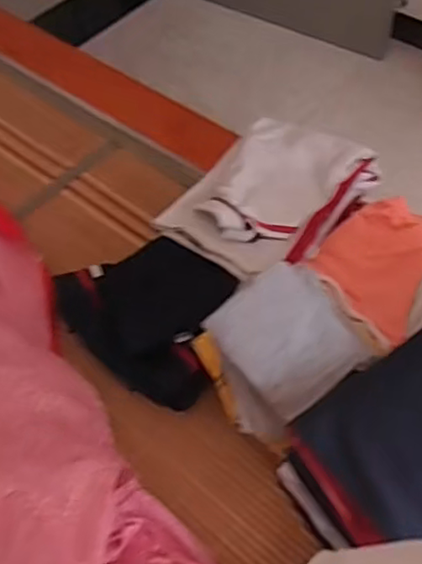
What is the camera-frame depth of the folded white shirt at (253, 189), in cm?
92.2
